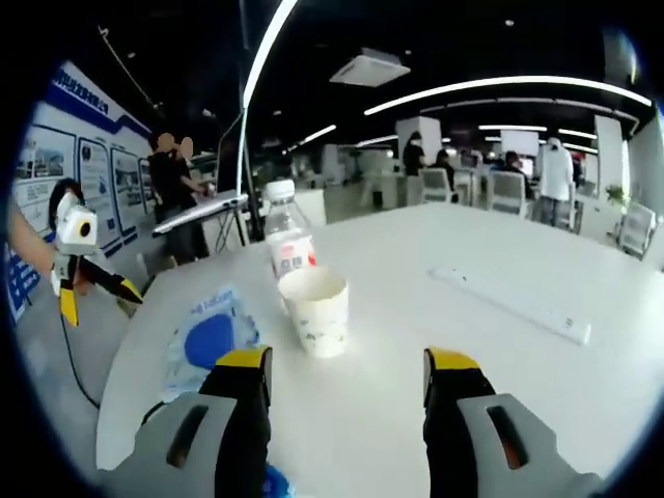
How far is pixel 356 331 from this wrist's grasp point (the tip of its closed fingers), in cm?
12.9

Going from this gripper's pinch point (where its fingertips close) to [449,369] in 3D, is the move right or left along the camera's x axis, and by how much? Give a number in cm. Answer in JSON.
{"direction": "right", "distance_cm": 3.6}

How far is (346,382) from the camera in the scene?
0.597ft

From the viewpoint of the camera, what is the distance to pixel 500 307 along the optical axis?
241 millimetres

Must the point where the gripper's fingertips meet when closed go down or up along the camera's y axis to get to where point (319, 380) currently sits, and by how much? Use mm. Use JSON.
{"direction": "down", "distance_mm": 68}

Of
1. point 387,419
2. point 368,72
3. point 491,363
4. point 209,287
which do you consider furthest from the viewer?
point 368,72

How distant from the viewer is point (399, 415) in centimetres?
14.0

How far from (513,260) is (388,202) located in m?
4.195

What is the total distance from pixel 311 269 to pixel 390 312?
12.0 centimetres

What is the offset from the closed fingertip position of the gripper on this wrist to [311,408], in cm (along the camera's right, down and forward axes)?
(-4.0, 8.1, 2.8)

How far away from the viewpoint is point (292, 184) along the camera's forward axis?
0.234 meters

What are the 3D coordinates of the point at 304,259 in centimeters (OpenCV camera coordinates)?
(-4.6, 0.8, 24.9)

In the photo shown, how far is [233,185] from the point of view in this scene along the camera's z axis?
0.523m

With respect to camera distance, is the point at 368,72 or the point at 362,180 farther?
the point at 362,180

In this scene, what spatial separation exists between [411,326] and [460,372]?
0.572 ft

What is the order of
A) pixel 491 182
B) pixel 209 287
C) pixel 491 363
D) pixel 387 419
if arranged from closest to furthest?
pixel 387 419
pixel 491 363
pixel 209 287
pixel 491 182

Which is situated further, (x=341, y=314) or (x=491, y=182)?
(x=491, y=182)

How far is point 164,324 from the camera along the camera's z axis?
265 millimetres

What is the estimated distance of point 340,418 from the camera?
145 mm

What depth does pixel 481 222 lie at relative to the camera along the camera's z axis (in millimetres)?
616

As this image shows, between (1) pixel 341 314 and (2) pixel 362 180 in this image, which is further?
(2) pixel 362 180

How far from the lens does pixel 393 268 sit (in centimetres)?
39.4

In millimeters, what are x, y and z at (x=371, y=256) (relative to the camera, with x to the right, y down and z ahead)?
(57, 7, 455)

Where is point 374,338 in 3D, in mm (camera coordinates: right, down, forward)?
(33, 97, 235)

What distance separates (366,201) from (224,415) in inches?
191.51

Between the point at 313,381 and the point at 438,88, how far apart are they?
4675 mm

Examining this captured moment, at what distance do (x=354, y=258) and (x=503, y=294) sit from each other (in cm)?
29.6
